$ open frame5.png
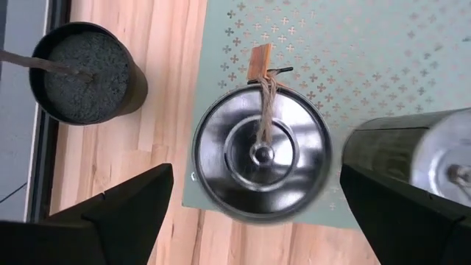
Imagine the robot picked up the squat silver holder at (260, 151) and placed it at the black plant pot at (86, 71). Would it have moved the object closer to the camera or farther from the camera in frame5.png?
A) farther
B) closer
A
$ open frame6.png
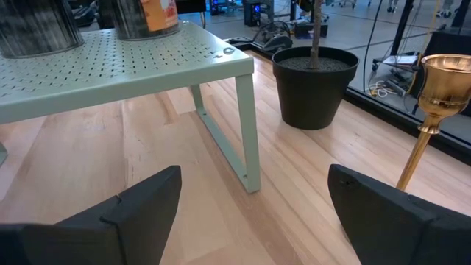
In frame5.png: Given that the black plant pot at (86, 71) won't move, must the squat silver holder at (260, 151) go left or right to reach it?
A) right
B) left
B
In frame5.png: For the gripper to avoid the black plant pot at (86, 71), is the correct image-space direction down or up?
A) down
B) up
A
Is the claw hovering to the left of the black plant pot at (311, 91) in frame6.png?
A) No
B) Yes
B
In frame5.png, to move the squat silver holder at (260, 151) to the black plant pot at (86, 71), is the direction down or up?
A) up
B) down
A
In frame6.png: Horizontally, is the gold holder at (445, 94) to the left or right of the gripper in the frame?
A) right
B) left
A
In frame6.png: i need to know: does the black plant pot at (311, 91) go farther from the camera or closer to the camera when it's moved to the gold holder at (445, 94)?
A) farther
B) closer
B
